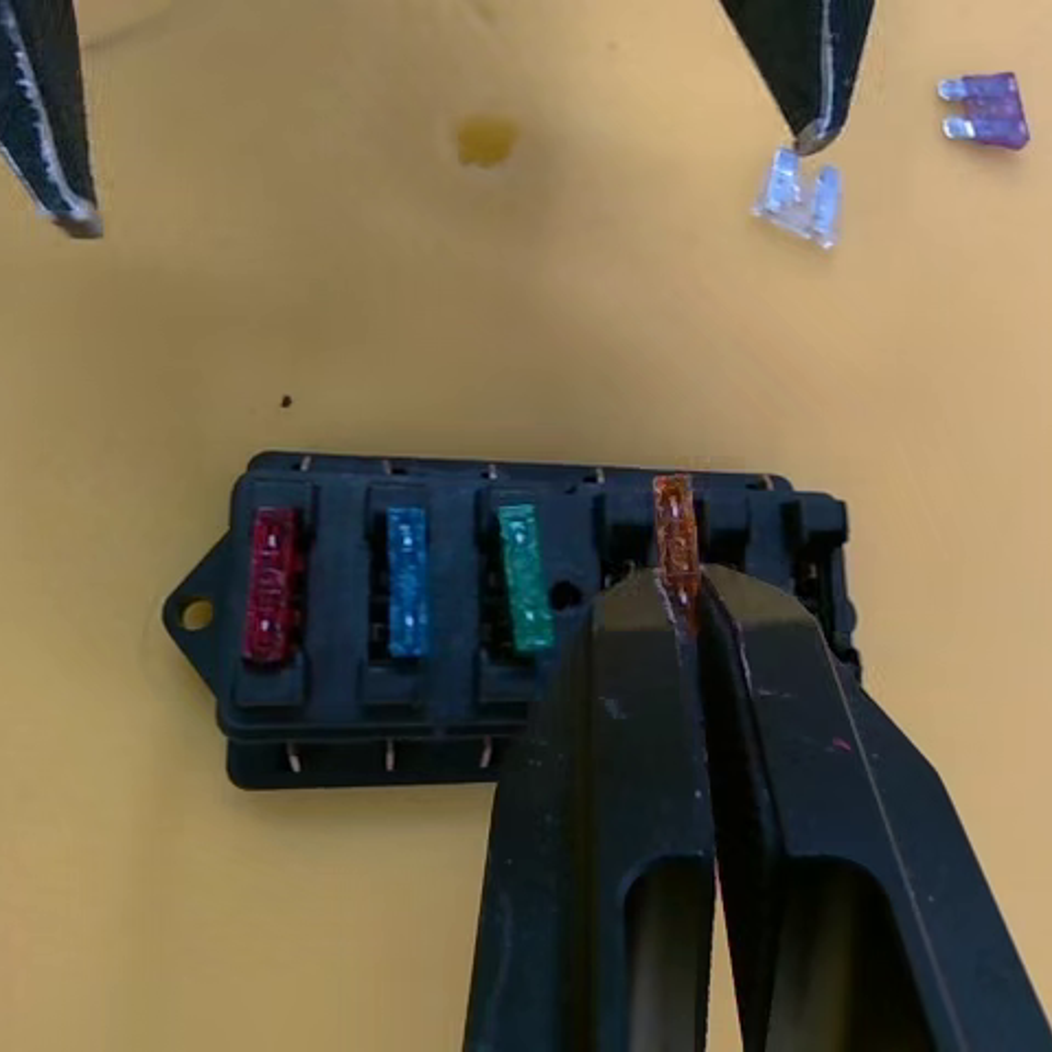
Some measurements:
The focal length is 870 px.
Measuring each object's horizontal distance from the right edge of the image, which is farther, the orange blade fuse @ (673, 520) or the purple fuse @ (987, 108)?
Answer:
the orange blade fuse
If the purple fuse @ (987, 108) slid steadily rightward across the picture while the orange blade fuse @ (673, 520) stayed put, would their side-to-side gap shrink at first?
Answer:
no
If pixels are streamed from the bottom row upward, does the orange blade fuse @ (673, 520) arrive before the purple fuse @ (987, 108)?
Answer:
yes
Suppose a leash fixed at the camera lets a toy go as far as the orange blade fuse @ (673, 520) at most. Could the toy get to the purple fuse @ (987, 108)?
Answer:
no
